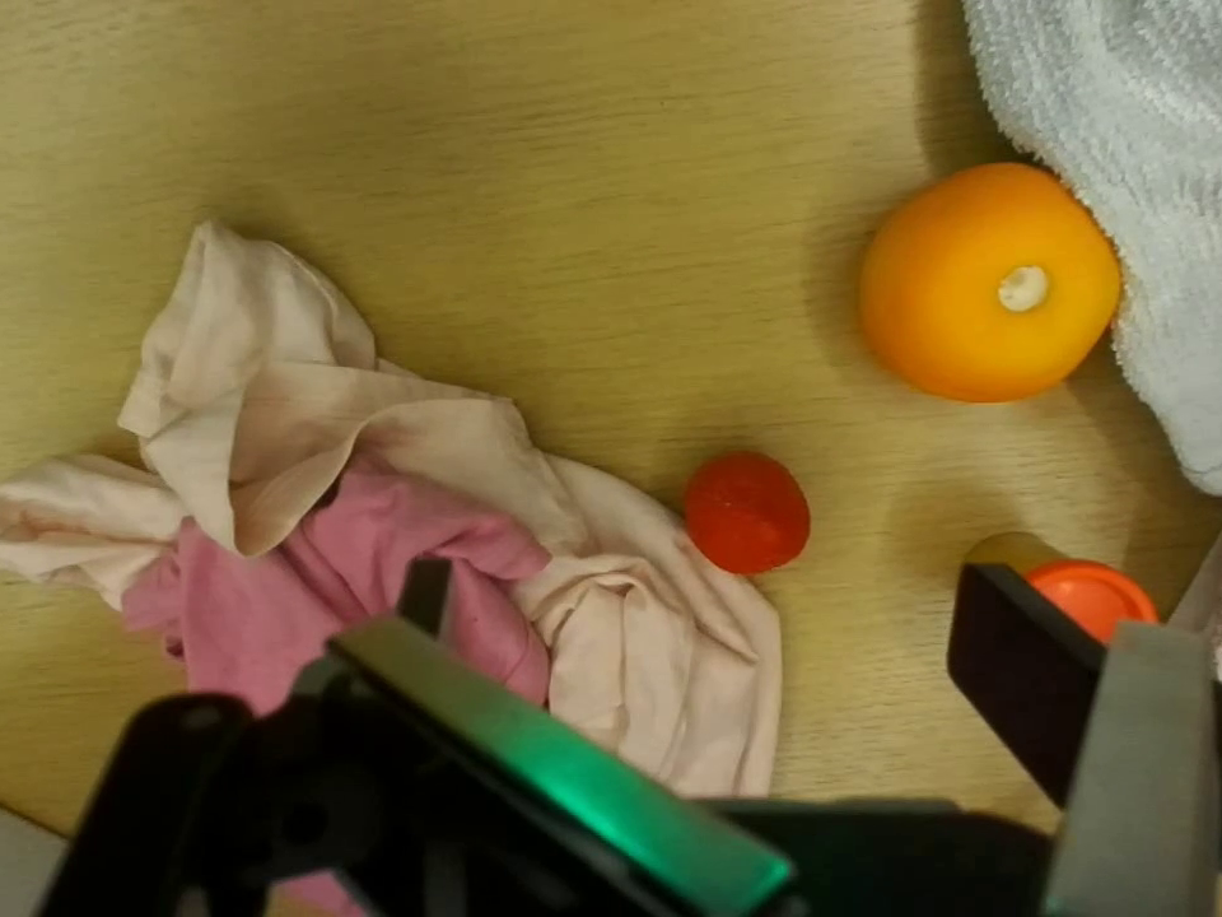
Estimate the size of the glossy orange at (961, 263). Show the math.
Actual size ≈ 7.6 cm
Edge pixels: (904, 201), (1067, 376)
Size in pixels = sqrt((1067 - 904)^2 + (376 - 201)^2) = 239 px
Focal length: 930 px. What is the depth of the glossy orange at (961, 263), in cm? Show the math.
Distance = focal length * actual size / size in pixels = 930 * 7.6 / 239 = 29.6 cm
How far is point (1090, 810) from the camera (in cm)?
8.5
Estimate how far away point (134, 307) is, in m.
0.366
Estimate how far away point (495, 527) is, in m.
0.314
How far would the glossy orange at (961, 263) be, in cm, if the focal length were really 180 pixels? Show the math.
Distance = focal length * actual size / size in pixels = 180 * 7.6 / 239 = 5.7 cm
